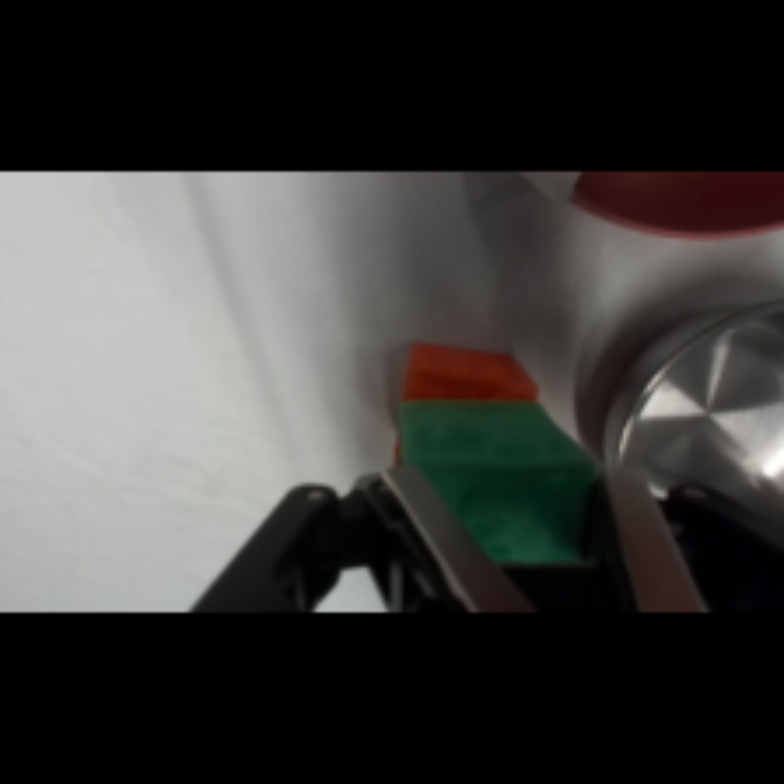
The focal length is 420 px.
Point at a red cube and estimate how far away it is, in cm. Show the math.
Pixel: (463, 372)
Edge pixels: (407, 372), (526, 372)
Size in the image = 526 − 407 = 119 px
Real size ≈ 5.6 cm
Distance = focal length × real size / size in the image = 420 × 5.6 / 119 = 19.8 cm
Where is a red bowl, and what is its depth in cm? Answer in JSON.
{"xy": [684, 197], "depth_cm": 16.1}
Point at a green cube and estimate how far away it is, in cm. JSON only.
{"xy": [495, 477], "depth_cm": 11.9}
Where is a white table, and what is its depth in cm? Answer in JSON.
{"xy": [176, 351], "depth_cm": 23.2}
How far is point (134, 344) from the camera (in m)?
0.233
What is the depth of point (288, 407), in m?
0.238
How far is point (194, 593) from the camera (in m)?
0.283
